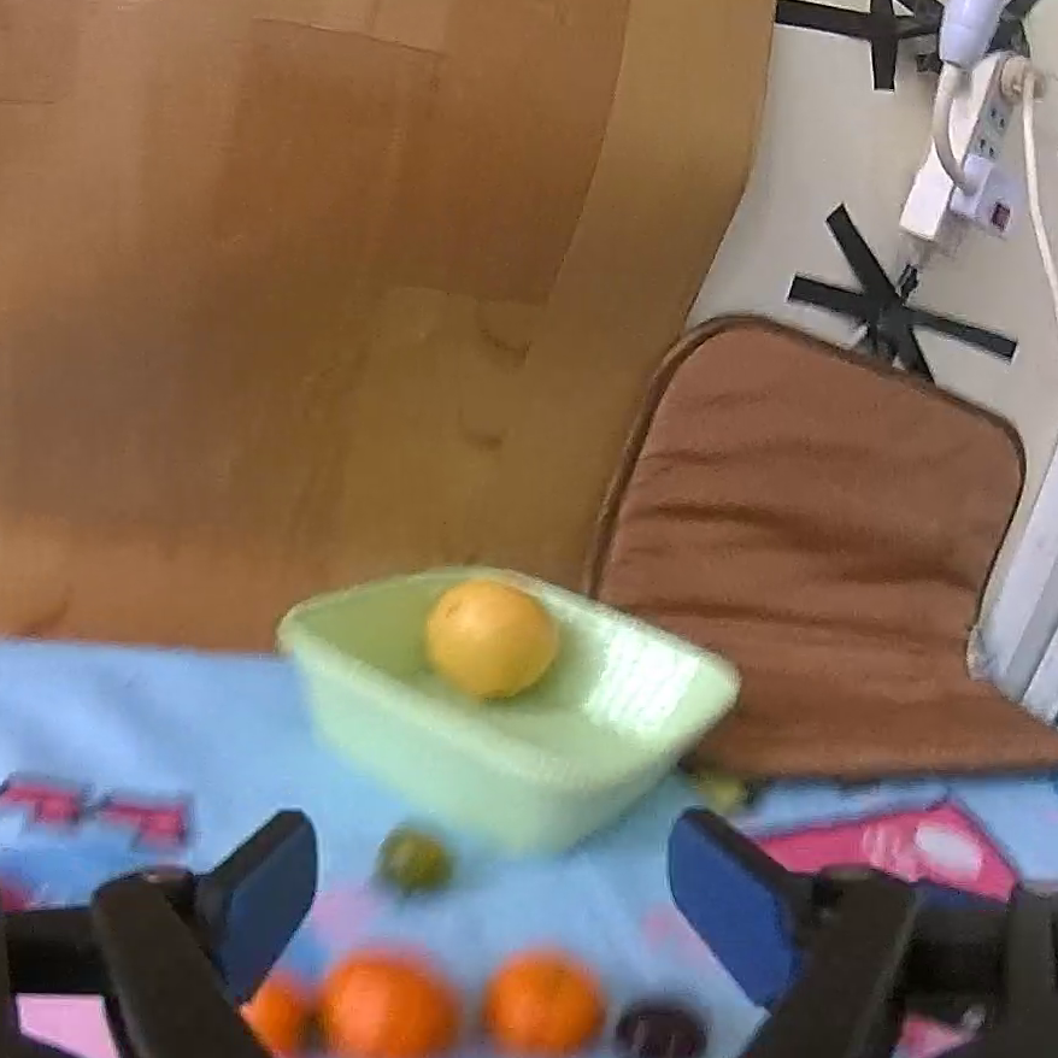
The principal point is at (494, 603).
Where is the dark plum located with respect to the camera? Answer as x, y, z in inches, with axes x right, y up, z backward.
(1.9, -5.0, -10.1)
